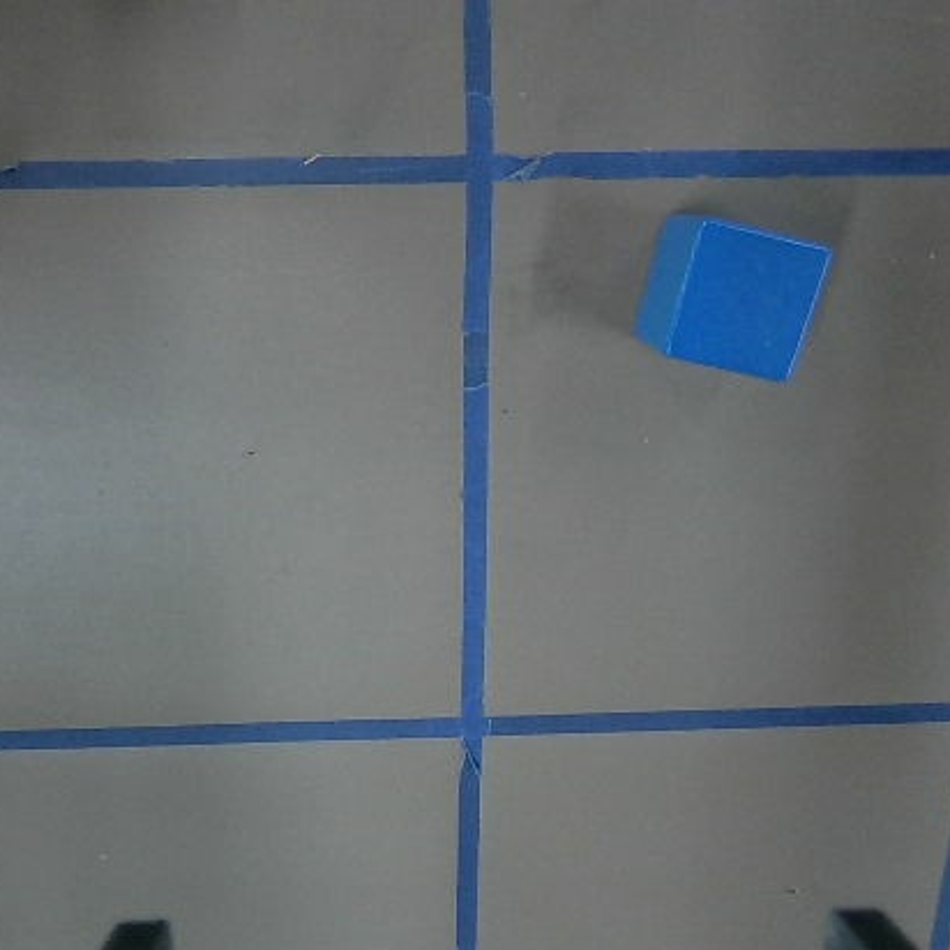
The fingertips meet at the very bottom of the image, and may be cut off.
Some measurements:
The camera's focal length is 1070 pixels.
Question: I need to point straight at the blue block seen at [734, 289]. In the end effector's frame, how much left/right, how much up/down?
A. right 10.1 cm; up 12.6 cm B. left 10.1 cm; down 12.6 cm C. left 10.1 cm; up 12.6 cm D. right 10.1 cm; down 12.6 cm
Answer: A.

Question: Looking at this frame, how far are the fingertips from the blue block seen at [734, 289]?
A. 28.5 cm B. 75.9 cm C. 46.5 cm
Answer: A.

